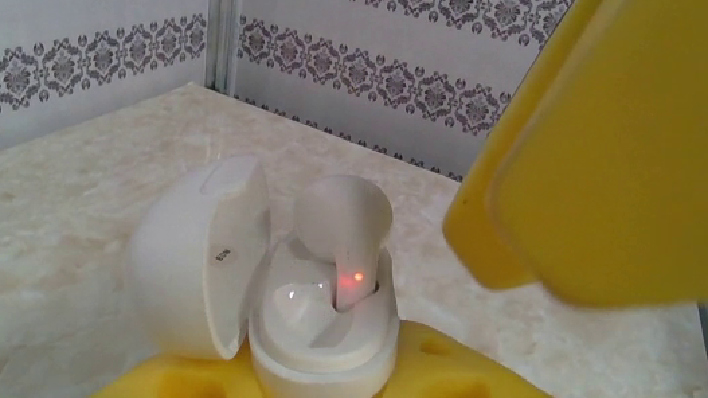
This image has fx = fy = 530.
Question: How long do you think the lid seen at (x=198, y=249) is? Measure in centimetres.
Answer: Approx. 3.2 cm

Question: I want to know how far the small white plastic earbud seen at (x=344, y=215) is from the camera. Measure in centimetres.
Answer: Approx. 8.6 cm

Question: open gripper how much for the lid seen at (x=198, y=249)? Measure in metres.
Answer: Approx. 0.020 m

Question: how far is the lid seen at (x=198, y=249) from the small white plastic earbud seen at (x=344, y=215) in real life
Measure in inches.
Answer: Approx. 1.0 in

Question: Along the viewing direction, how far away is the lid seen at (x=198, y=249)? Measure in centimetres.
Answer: Approx. 7.2 cm

